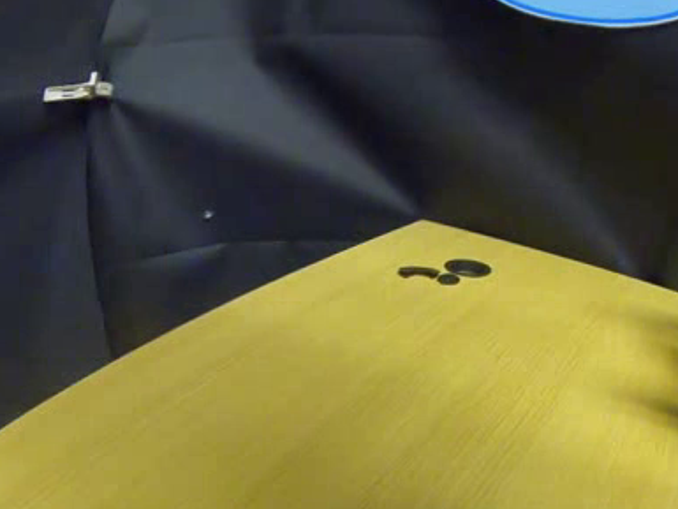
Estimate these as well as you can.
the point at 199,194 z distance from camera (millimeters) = 747
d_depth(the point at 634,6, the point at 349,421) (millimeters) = 120
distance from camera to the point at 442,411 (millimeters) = 380
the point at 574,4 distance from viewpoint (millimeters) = 525
